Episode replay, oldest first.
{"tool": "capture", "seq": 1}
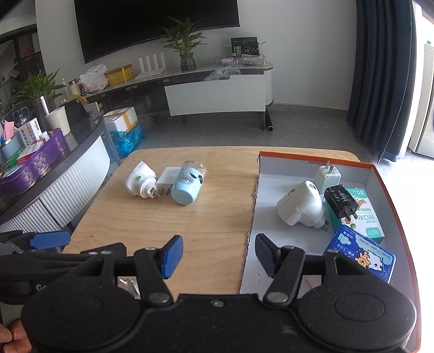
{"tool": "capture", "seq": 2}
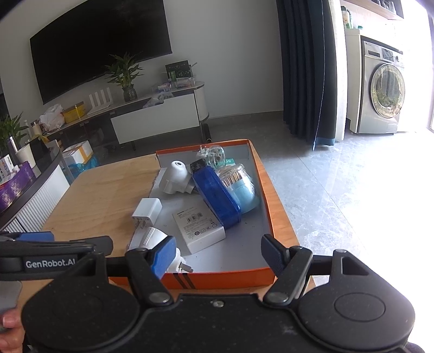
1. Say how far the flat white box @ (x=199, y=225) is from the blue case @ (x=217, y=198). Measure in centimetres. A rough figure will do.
5 centimetres.
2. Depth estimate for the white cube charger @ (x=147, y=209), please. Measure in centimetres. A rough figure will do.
34 centimetres.
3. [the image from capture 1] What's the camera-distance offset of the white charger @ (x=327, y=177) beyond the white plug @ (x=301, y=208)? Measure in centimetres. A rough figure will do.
4 centimetres.
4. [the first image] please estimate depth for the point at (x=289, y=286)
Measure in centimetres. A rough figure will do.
6 centimetres.
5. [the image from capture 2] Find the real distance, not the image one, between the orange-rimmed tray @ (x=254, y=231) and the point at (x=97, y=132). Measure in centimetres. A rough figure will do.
158 centimetres.
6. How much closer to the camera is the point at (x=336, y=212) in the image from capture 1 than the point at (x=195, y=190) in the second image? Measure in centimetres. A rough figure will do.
15 centimetres.
